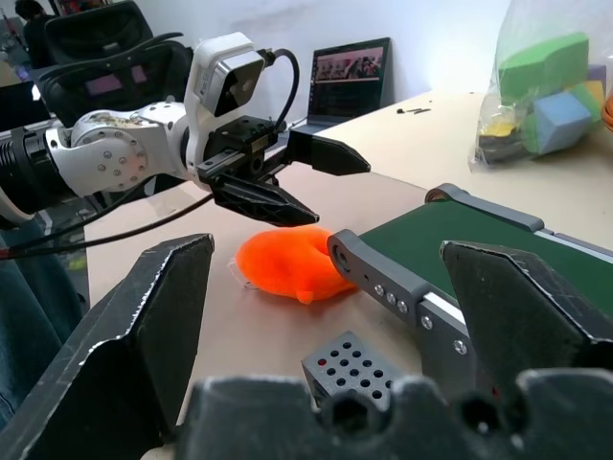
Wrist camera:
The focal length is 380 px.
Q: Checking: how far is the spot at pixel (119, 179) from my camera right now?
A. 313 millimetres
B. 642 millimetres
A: A
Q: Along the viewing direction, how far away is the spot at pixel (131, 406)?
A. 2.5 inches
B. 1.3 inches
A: A
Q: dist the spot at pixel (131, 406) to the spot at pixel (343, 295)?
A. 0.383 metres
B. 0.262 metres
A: B
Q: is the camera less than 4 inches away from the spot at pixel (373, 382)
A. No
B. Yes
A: A
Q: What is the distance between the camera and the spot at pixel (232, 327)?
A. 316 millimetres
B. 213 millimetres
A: A
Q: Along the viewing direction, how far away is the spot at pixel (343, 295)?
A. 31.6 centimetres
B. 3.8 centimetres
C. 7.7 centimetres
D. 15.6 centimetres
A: A
